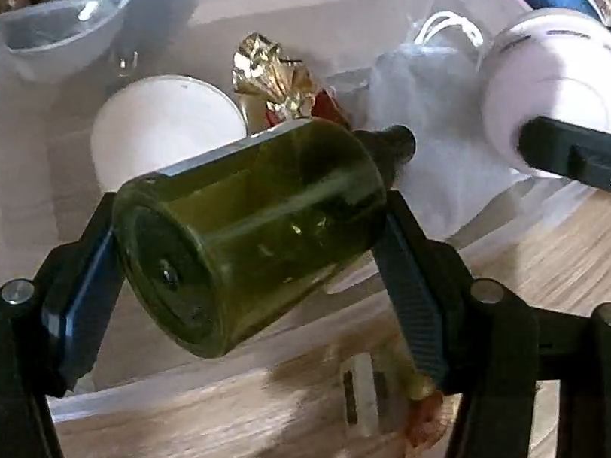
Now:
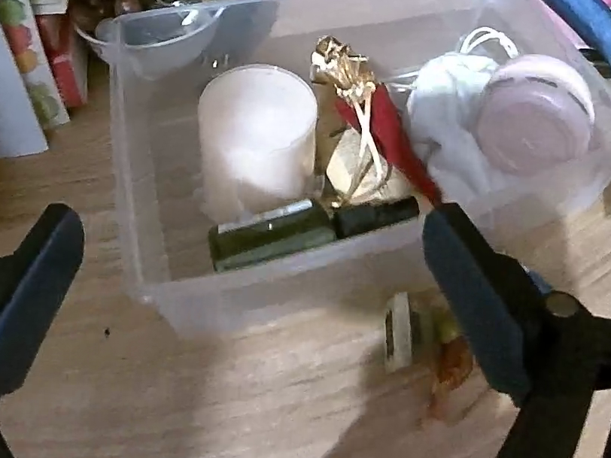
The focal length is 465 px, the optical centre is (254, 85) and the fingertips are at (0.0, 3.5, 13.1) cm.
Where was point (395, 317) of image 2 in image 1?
[357, 381]
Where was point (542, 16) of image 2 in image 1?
out of view
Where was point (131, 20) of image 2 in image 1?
[15, 19]
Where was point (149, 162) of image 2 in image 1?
[46, 187]
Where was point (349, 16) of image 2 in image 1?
out of view
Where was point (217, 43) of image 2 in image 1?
[125, 36]
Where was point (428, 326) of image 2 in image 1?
[394, 382]
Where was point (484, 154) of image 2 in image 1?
[451, 165]
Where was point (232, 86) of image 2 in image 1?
[138, 103]
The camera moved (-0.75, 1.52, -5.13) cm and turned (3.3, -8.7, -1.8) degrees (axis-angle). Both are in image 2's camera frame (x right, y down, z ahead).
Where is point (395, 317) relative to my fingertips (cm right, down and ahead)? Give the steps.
Match in image 1: (357, 381)
Lens distortion: too large to triangulate
Depth by eye ≈ 17.9 cm
Right of the camera ≈ 6.2 cm
Down from the camera ≈ 10.2 cm
Offset = (right, down, depth) - fingertips = (6.2, 10.2, 17.9) - (0.0, 3.5, 13.1) = (6.2, 6.7, 4.8) cm
Between the fingers? no
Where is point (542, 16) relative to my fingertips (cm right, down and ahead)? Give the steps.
Match in image 1: out of view, so can't triangulate
Depth by eye ≈ 25.0 cm
Right of the camera ≈ 18.1 cm
Down from the camera ≈ -4.3 cm
Offset = (right, down, depth) - fingertips = (18.1, -4.3, 25.0) - (0.0, 3.5, 13.1) = (18.1, -7.8, 11.9) cm
Between the fingers? no
